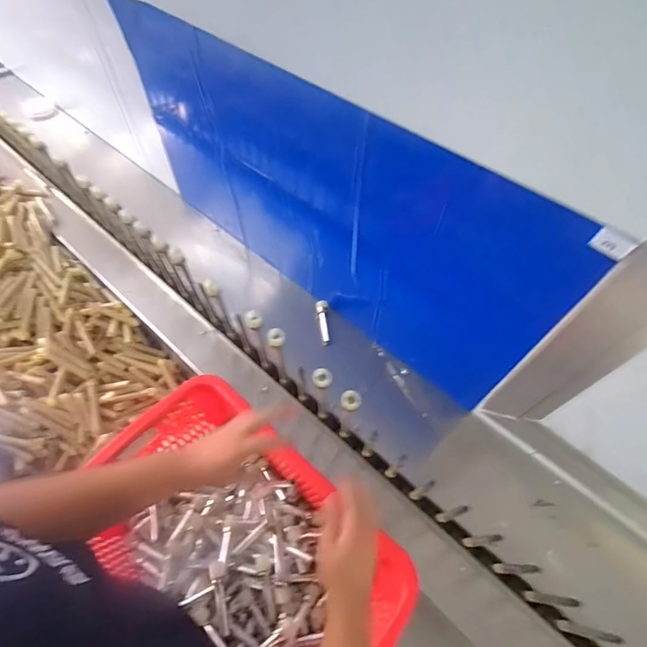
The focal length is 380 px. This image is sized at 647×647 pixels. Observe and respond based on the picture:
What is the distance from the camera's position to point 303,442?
0.82 metres

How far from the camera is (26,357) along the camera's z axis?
76.4cm

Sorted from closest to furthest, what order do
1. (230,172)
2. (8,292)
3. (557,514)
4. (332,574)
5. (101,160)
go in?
(332,574) → (557,514) → (8,292) → (230,172) → (101,160)

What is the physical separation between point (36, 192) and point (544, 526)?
4.169ft

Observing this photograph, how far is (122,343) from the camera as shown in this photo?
0.83m

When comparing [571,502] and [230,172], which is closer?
[571,502]

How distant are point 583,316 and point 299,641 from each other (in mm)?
619

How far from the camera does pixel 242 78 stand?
0.99 m

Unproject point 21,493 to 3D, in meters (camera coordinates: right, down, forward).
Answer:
(-0.334, 0.188, 0.426)

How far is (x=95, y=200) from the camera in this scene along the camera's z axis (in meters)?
0.75

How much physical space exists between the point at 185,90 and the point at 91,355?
76.1cm

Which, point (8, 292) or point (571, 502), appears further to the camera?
point (8, 292)

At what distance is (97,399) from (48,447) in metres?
0.12

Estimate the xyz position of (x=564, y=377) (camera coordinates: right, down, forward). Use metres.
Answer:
(0.323, 0.072, 0.516)

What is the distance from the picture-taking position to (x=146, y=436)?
68.7 centimetres

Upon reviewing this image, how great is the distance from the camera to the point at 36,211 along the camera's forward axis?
35.70 inches

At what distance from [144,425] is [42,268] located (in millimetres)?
429

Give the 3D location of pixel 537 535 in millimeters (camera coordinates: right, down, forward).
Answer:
(330, 327, 593)

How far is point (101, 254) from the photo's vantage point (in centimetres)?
101.0

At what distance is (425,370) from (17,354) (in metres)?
0.86

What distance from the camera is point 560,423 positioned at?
59.9 cm

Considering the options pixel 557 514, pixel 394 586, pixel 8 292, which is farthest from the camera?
pixel 8 292
